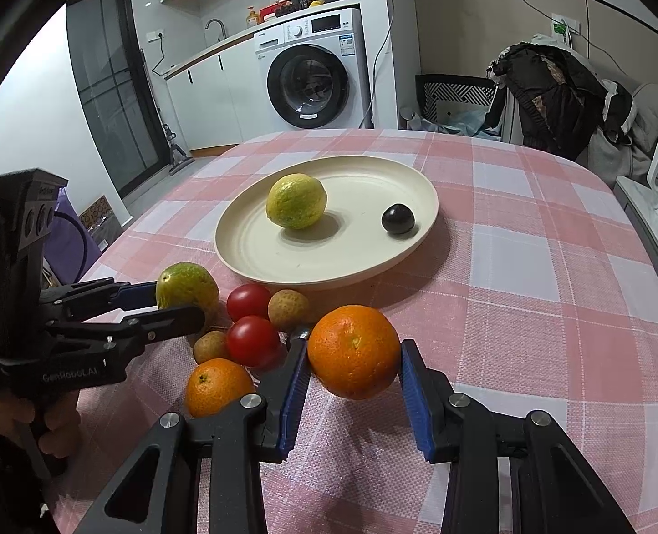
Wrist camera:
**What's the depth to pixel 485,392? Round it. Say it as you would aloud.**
twelve centimetres

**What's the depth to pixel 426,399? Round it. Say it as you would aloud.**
seven centimetres

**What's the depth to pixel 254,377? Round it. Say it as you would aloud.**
sixteen centimetres

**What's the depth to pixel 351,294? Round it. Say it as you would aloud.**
nineteen centimetres

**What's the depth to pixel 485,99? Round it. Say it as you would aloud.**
one hundred twenty-four centimetres

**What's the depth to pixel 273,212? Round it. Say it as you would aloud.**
twenty-three centimetres

